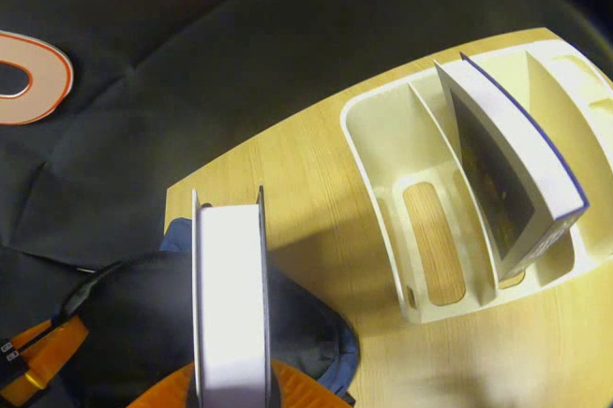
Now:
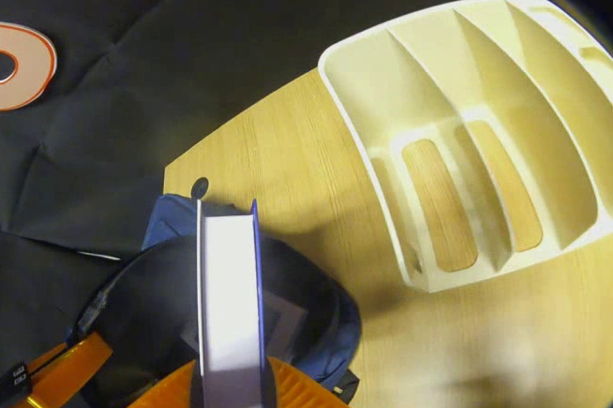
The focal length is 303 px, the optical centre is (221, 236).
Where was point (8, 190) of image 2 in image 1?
[11, 205]
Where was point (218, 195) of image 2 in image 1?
hidden
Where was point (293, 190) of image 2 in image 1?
[297, 222]
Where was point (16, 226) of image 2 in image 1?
[17, 242]
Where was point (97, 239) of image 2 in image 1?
[98, 257]
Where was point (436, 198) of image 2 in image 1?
[431, 238]
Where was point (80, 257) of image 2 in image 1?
[79, 275]
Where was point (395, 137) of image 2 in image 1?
[398, 179]
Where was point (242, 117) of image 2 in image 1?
[248, 145]
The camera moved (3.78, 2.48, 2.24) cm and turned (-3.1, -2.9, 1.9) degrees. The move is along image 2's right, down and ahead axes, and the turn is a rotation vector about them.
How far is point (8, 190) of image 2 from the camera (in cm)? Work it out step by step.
In image 1: (11, 205)
Lens distortion: too large to triangulate
Depth ≈ 58.7 cm
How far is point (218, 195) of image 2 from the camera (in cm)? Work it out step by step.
In image 1: hidden, so can't triangulate
Depth ≈ 59.2 cm
